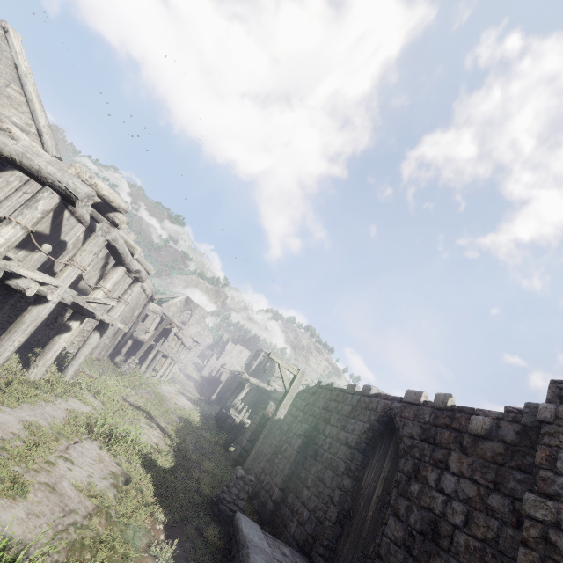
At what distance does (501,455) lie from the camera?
515 centimetres

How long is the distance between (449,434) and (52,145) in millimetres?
13307

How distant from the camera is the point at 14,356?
921cm

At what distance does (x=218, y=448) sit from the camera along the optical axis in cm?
1570

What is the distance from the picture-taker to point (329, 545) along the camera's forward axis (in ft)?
24.3

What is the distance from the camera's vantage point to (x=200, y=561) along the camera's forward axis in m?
5.69

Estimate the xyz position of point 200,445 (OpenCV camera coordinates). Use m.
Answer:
(-4.07, 8.21, 14.09)

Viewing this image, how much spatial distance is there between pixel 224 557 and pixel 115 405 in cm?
646

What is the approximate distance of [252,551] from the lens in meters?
5.74

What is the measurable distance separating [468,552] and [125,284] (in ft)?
58.4

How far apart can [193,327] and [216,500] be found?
4146cm

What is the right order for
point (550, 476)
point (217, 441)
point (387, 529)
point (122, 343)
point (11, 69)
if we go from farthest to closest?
point (122, 343)
point (217, 441)
point (11, 69)
point (387, 529)
point (550, 476)

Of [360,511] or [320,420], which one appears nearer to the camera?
[360,511]

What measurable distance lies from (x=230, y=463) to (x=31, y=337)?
433 inches

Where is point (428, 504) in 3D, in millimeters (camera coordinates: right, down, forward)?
(2979, 4509, 5691)

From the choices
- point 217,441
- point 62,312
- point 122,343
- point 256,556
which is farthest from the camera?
point 122,343

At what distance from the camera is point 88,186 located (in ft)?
21.1

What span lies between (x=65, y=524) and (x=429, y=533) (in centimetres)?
625

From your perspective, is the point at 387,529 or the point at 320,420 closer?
the point at 387,529

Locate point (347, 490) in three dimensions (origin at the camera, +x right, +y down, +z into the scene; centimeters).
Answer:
(188, 590, 795)

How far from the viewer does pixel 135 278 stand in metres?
11.8

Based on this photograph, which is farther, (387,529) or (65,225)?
(65,225)

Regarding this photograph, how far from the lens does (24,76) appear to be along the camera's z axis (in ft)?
29.4
